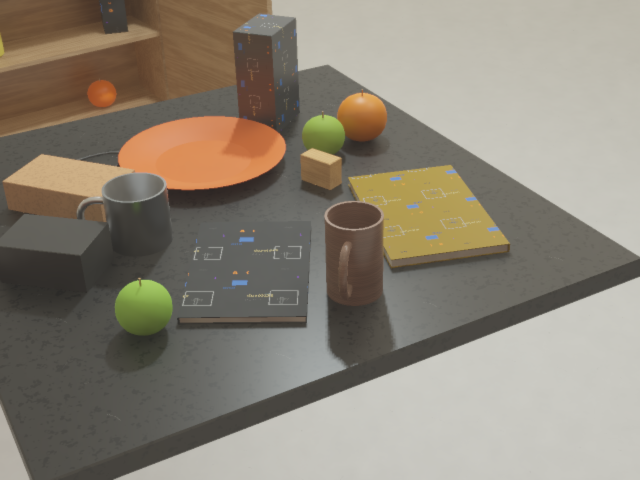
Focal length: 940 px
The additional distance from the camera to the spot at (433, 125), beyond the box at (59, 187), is 2.52 m.
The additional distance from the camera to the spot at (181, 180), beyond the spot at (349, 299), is 0.28 m.
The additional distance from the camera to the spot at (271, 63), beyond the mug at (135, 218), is 0.28 m.
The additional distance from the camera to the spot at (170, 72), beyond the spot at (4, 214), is 1.12 m.
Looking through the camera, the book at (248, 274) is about 1.17 m away.
